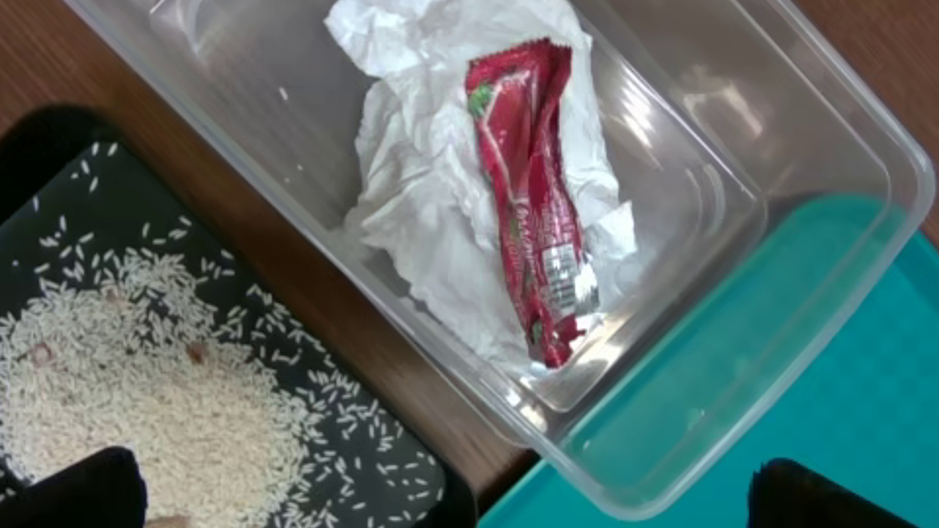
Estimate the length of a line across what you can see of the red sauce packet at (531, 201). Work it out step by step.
True span ≈ 13.4 cm
Edge pixels: (516, 50), (548, 365)
Apparent span = √((548 - 516)² + (365 - 50)²) = 317 px
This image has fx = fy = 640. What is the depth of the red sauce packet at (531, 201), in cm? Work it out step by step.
Distance from the camera = focal length · true span / apparent span = 640 · 13.4 / 317 = 27.1 cm
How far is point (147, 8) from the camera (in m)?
0.30
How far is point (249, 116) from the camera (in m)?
0.31
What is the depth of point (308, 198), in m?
0.31
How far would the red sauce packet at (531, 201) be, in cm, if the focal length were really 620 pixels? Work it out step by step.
Distance from the camera = focal length · true span / apparent span = 620 · 13.4 / 317 = 26.2 cm
